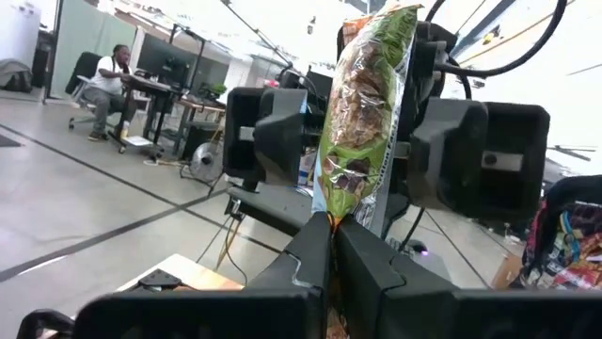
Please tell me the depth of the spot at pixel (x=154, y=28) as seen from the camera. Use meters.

~4.685 m

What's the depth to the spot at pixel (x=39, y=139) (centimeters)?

~327.8 cm

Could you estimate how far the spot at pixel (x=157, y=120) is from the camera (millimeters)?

~4064 mm

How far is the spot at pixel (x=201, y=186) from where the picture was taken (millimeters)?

~3640 mm

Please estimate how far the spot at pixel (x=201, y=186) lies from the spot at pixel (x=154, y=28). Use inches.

~111.7 in

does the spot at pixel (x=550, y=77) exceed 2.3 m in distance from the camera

yes

